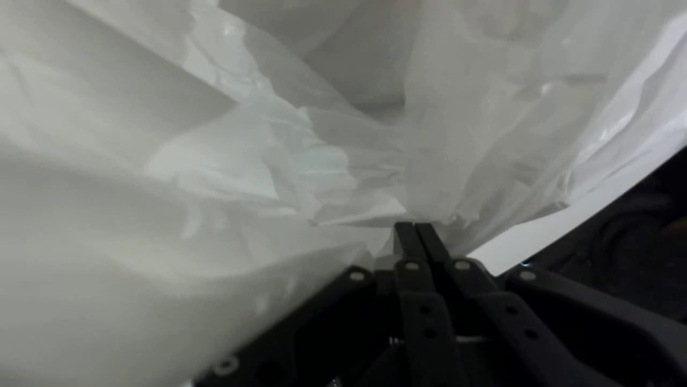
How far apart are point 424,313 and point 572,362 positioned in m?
0.032

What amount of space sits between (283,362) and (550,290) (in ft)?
0.255

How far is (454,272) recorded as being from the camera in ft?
0.412

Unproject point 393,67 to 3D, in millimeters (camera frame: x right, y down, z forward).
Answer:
(27, -72, 220)

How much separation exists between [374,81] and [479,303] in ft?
0.497

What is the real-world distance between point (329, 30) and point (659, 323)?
174 millimetres

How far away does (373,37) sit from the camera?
0.205m

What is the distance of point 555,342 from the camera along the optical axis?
8.7 cm

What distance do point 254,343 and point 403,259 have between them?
0.059m

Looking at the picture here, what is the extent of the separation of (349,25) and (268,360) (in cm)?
16.6

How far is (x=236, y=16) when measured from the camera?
0.181 metres

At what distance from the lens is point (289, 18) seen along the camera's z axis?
7.38 inches

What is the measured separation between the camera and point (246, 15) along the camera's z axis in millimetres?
182

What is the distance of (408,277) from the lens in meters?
0.120

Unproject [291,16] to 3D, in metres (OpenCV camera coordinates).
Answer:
(-0.026, -0.085, 0.187)

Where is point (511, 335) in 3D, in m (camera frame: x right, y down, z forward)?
(0.037, 0.031, 0.088)

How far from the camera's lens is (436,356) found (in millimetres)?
80

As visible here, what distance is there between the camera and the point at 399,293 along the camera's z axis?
4.18 inches
